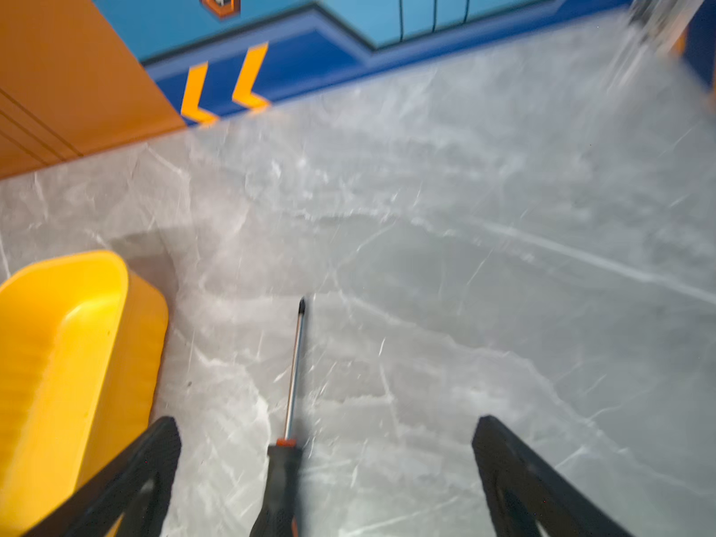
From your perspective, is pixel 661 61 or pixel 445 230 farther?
pixel 661 61

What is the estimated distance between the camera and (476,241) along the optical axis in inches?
10.28

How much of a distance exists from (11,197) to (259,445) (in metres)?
0.552

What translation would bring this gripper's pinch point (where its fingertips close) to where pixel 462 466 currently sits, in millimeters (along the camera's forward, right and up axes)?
(108, 75, -71)

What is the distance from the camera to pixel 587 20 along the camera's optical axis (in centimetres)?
34.1

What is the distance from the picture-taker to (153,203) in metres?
0.353

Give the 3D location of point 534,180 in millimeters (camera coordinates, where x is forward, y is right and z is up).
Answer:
(274, 152, 72)

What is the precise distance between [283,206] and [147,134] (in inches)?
12.18

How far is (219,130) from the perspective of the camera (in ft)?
1.259

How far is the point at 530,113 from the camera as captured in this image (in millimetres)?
302

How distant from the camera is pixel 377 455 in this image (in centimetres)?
21.3

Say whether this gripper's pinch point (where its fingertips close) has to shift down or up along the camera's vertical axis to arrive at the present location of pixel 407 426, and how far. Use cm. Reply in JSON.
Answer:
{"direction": "down", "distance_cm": 5.5}

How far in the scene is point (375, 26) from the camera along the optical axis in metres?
0.349

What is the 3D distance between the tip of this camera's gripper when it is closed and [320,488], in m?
0.150

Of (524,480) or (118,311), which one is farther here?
(118,311)

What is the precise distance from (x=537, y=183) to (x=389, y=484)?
252mm

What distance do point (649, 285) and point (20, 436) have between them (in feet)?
1.735

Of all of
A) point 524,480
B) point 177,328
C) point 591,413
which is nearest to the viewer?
point 524,480

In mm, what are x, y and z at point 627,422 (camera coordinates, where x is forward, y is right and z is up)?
(200, 162, -87)

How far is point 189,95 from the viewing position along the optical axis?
0.395 meters

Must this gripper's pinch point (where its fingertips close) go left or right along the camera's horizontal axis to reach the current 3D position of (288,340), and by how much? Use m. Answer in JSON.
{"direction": "left", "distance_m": 0.051}

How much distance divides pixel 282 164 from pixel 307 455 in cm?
27.2

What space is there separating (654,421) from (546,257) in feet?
0.361

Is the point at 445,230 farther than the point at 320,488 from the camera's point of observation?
Yes

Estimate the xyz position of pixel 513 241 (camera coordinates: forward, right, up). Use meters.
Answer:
(0.256, 0.124, 0.021)

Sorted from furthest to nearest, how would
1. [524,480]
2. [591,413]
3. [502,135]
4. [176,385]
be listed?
[502,135] → [176,385] → [591,413] → [524,480]

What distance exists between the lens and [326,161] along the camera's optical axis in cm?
32.6
